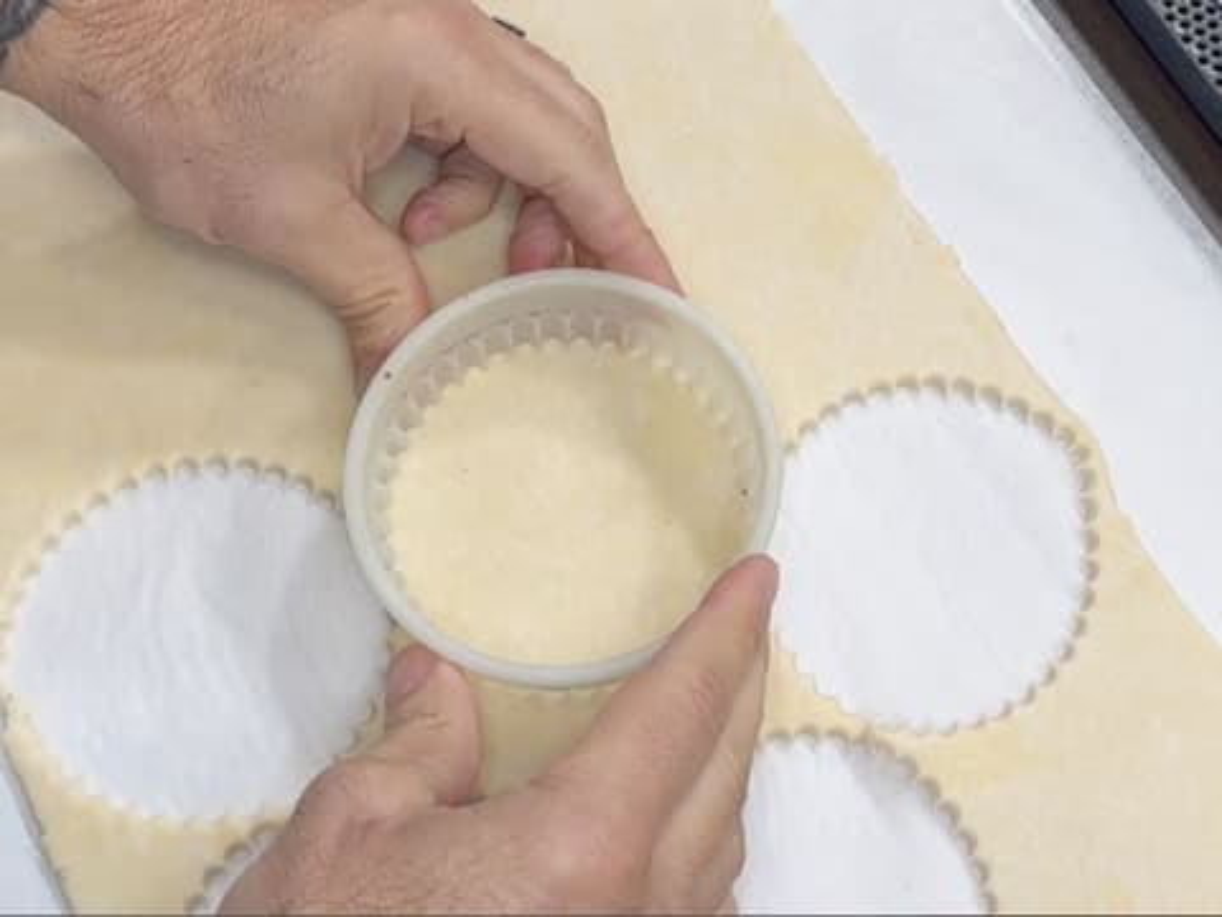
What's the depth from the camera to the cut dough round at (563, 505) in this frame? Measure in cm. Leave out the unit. 60.5
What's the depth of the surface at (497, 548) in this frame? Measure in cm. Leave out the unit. 59.9
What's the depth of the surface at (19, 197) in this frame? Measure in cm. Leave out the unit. 64.6
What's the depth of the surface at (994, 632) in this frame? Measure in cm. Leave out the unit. 60.1
